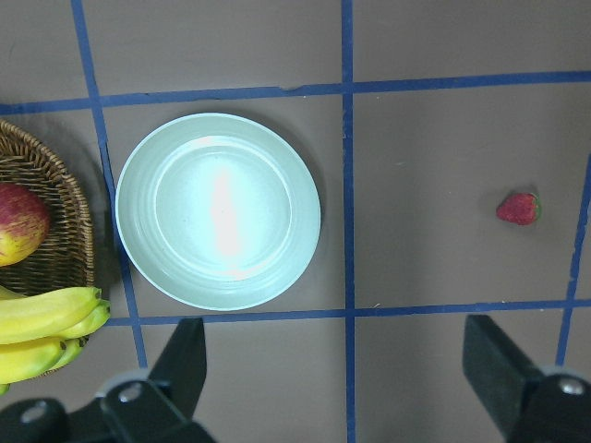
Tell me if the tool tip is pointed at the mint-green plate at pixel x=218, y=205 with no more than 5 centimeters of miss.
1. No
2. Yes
1
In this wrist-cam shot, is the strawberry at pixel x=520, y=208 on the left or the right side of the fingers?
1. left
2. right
2
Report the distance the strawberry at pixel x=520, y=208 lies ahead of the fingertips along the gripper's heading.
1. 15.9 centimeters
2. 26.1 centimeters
2
